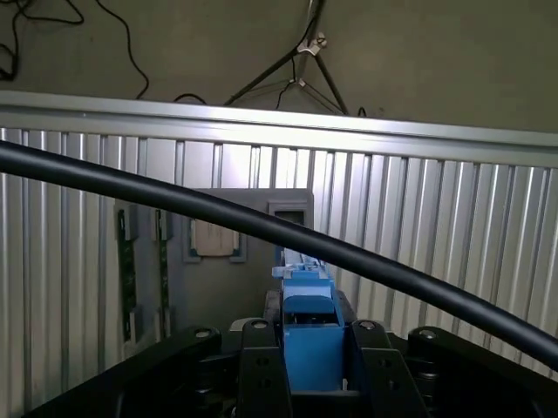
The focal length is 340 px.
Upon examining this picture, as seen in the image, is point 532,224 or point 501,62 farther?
point 501,62

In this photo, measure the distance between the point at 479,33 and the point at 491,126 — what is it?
343mm

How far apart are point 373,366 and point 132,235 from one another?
12.19 inches

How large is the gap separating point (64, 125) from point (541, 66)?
1565mm

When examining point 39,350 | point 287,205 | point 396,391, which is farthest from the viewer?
point 39,350

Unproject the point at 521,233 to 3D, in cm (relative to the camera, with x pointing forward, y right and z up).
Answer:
(38.3, 27.4, -2.4)

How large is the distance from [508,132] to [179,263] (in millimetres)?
385

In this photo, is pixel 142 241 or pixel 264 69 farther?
pixel 264 69

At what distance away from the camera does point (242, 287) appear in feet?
1.207

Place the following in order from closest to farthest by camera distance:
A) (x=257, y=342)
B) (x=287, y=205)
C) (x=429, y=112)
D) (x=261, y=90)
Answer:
(x=257, y=342) < (x=287, y=205) < (x=261, y=90) < (x=429, y=112)

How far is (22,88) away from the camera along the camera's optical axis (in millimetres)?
1137

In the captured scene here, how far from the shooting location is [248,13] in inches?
47.15

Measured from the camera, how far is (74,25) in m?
1.138

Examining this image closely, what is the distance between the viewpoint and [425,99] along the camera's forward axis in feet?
4.073

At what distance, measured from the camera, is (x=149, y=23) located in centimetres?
116.4

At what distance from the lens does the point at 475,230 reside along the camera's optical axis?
380mm

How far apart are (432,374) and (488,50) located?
4.930 feet

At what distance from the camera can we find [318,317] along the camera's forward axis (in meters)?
0.116

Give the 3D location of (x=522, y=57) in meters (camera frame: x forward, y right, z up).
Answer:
(1.252, 0.900, 0.575)

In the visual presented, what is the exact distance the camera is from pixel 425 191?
374 mm

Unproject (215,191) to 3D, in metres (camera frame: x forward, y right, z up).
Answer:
(0.357, -0.065, 0.022)

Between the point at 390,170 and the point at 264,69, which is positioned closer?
the point at 390,170

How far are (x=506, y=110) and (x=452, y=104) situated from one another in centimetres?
20.8
